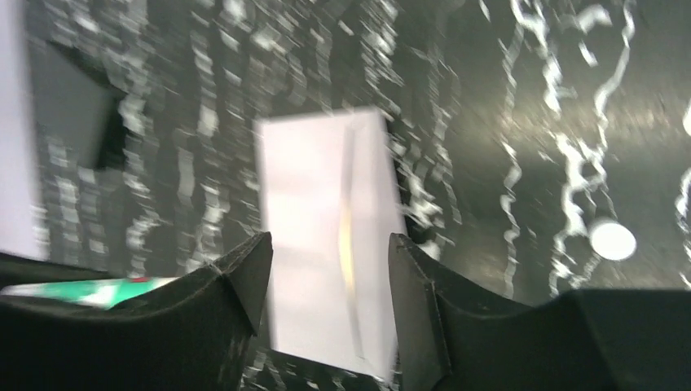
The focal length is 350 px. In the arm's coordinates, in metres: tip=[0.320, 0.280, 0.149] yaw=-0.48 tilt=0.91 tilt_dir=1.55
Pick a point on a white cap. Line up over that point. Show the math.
White cap: pixel (613, 240)
Where the gripper would land: (421, 208)
Error right in the picture ≈ 0.116 m
Error up in the picture ≈ -0.011 m
Picture right, in the arm's axes = (cos(yaw), sin(yaw)) = (cos(-0.48), sin(-0.48)) = (0.887, -0.462)
Picture up, in the arm's axes = (-sin(yaw), cos(yaw)) = (0.462, 0.887)
Move = error right × picture right + error up × picture up = 0.116 × (0.887, -0.462) + (-0.011) × (0.462, 0.887) = (0.098, -0.063) m
Goal = tip + move = (0.320, 0.280) + (0.098, -0.063) = (0.418, 0.217) m
Distance to move = √(0.098² + (-0.063)²) = 0.117 m
Lined up to begin with (within 0.02 m)? 0.117 ≥ 0.02, so no
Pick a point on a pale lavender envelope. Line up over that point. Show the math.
Pale lavender envelope: pixel (305, 150)
Where the gripper would land: (421, 208)
Error right in the picture ≈ -0.103 m
Error up in the picture ≈ 0.046 m
Picture right, in the arm's axes = (cos(yaw), sin(yaw)) = (cos(-0.48), sin(-0.48)) = (0.887, -0.462)
Picture up, in the arm's axes = (-sin(yaw), cos(yaw)) = (0.462, 0.887)
Move = error right × picture right + error up × picture up = -0.103 × (0.887, -0.462) + 0.046 × (0.462, 0.887) = (-0.070, 0.088) m
Goal = tip + move = (0.320, 0.280) + (-0.070, 0.088) = (0.250, 0.368) m
Distance to move = √((-0.070)² + 0.088²) = 0.112 m
Lined up to begin with (within 0.02 m)? 0.112 ≥ 0.02, so no
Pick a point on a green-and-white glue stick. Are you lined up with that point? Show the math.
Green-and-white glue stick: pixel (99, 293)
Where the gripper would land: (421, 208)
Error right in the picture ≈ -0.104 m
Error up in the picture ≈ -0.029 m
Picture right, in the arm's axes = (cos(yaw), sin(yaw)) = (cos(-0.48), sin(-0.48)) = (0.887, -0.462)
Picture up, in the arm's axes = (-sin(yaw), cos(yaw)) = (0.462, 0.887)
Move = error right × picture right + error up × picture up = -0.104 × (0.887, -0.462) + (-0.029) × (0.462, 0.887) = (-0.106, 0.022) m
Goal = tip + move = (0.320, 0.280) + (-0.106, 0.022) = (0.214, 0.302) m
Distance to move = √((-0.106)² + 0.022²) = 0.108 m
Lined up (within 0.02 m)? 0.108 ≥ 0.02, so no
